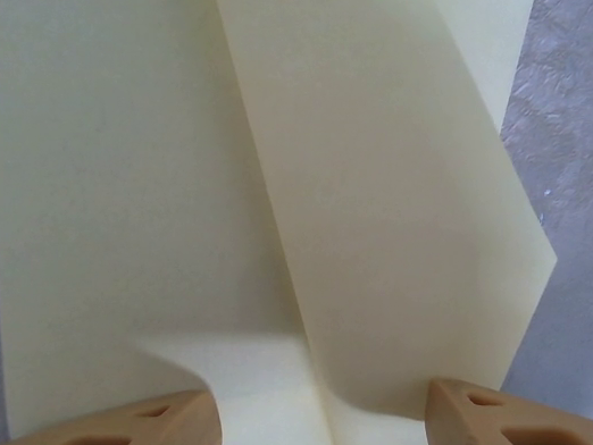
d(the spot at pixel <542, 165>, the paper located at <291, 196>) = 62 mm.
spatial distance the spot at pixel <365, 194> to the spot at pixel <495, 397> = 44 mm.
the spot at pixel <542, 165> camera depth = 99 mm.
